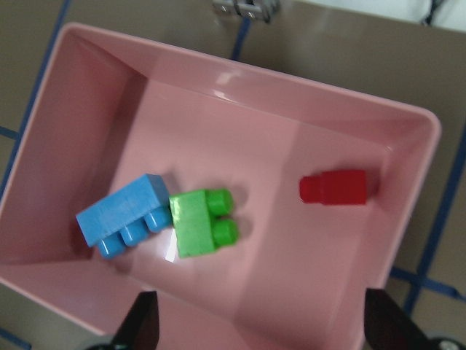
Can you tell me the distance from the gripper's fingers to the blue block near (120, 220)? About 23.1 cm.
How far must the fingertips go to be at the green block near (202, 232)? About 17.0 cm.
